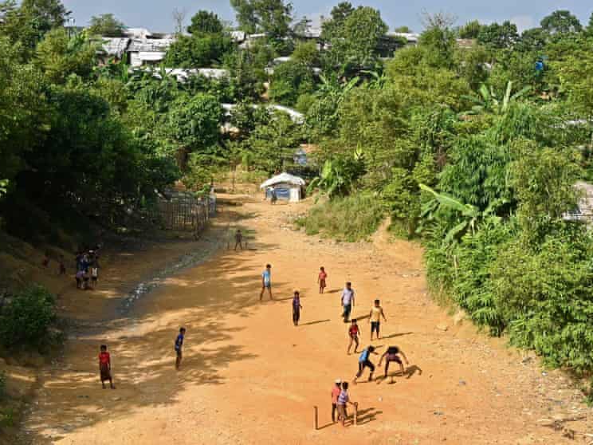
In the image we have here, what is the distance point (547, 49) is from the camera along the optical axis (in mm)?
60719

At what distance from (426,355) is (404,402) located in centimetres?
317

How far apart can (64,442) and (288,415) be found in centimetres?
446

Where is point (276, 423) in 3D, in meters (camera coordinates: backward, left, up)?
(-14.15, 0.40, -4.06)

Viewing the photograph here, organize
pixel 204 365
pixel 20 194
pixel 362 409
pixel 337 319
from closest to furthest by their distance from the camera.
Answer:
pixel 362 409 < pixel 204 365 < pixel 337 319 < pixel 20 194

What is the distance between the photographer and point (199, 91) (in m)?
61.1

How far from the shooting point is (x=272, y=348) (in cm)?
1880

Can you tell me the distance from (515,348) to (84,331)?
11904 millimetres

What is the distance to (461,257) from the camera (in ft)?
66.5

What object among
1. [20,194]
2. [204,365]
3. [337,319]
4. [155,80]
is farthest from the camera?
[155,80]

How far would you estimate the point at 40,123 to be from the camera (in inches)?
951

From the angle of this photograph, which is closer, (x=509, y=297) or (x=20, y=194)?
(x=509, y=297)

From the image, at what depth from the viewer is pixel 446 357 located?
59.5 feet

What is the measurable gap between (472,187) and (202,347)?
9.93m

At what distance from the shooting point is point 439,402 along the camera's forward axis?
50.5 feet

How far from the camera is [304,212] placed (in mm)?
39801

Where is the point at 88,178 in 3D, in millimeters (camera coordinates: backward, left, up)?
(-28414, 8568, 1820)

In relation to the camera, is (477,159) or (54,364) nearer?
(54,364)

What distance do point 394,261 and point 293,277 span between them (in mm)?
4843

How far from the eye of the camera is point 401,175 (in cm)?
2906

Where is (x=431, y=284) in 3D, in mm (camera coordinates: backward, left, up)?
(-22550, -4317, -1976)

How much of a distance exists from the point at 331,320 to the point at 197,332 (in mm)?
4024
